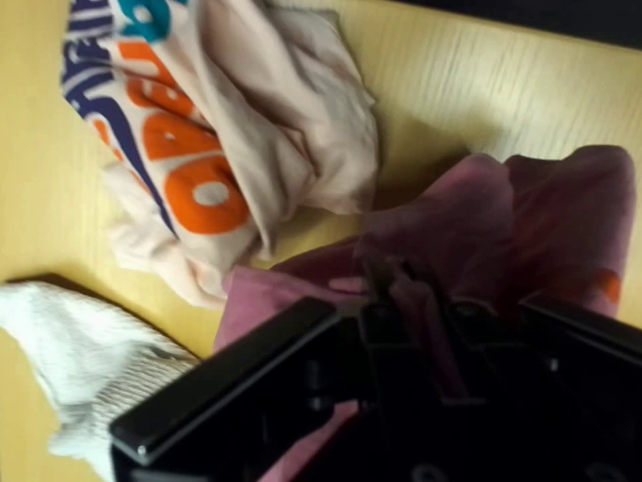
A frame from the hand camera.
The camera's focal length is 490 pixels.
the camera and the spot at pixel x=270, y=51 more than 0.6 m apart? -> No.
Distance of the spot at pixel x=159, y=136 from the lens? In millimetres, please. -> About 292 mm.
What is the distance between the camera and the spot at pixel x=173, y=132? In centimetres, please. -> About 29.6 cm.
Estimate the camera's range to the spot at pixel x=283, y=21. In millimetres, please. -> About 314 mm.
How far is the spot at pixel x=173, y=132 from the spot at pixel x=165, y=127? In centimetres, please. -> About 0.5 cm.
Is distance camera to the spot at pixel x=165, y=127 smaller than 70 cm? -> Yes.
